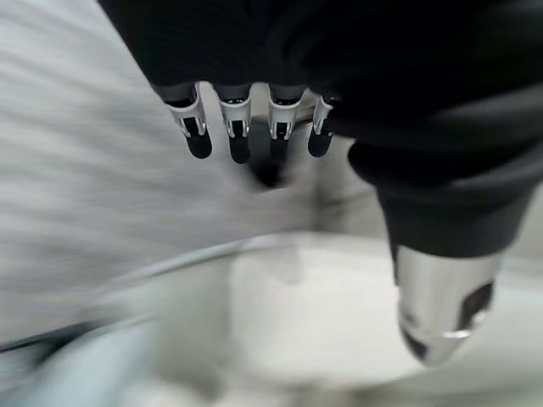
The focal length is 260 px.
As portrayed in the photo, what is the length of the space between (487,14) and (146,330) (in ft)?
0.784

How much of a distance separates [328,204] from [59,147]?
718 mm

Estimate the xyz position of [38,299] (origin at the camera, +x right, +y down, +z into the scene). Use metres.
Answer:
(-0.380, 0.129, 0.426)

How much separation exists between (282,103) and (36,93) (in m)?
0.601

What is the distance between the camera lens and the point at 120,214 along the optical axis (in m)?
0.525

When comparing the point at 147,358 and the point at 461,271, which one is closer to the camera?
the point at 461,271

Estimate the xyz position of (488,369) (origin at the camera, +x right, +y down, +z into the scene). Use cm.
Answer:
(12.7, 9.0, 15.9)

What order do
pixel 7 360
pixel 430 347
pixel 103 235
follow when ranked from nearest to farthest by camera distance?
pixel 430 347 → pixel 7 360 → pixel 103 235

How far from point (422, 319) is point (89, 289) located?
0.529m

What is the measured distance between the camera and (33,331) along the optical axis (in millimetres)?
412

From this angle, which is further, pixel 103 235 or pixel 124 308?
pixel 103 235

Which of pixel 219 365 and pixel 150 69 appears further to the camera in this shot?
pixel 219 365

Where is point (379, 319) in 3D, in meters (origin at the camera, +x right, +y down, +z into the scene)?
(0.056, 0.055, 0.145)

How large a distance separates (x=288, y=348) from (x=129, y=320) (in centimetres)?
13.7

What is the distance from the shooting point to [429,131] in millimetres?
50

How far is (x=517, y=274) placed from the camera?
14.4 centimetres

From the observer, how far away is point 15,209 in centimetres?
43.6

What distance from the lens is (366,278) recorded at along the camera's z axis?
14.3cm

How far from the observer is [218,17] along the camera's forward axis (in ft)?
0.154

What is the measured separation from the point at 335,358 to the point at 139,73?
70.0 cm

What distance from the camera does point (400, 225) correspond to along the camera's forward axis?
0.077 metres

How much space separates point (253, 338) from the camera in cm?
16.8

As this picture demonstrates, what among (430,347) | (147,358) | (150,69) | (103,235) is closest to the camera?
(150,69)
